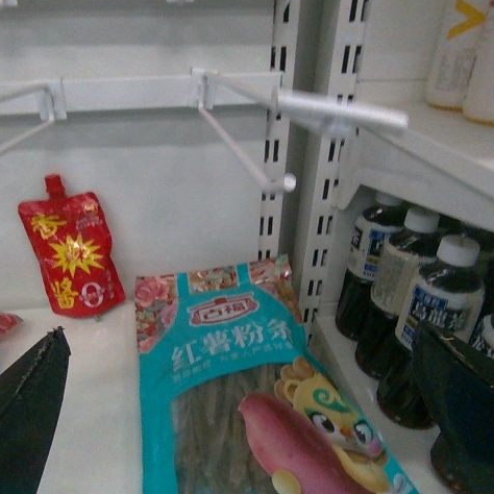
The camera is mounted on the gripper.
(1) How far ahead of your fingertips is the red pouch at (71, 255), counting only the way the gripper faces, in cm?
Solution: 35 centimeters
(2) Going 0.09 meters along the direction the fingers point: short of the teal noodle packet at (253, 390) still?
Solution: yes
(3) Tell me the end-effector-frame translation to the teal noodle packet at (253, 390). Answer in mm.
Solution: 38 millimeters to the right, 214 millimeters down, 176 millimeters forward
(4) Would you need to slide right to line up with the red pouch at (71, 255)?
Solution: no
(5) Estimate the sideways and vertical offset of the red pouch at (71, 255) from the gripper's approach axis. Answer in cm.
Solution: 16 centimeters to the left, 18 centimeters down
